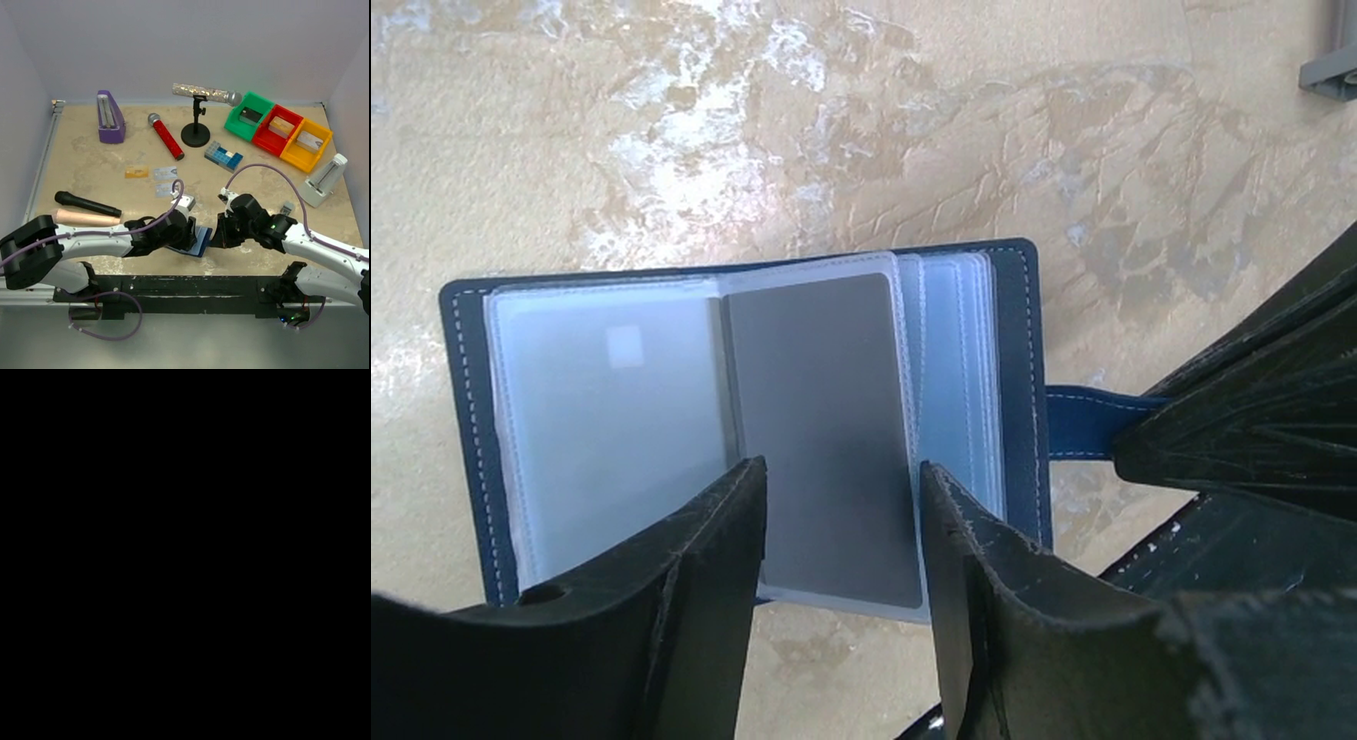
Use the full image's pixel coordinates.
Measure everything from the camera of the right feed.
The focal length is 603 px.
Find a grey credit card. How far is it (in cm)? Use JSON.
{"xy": [826, 433], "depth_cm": 15.5}
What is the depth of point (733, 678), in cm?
11.0
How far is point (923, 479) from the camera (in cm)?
13.2
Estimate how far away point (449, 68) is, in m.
0.15
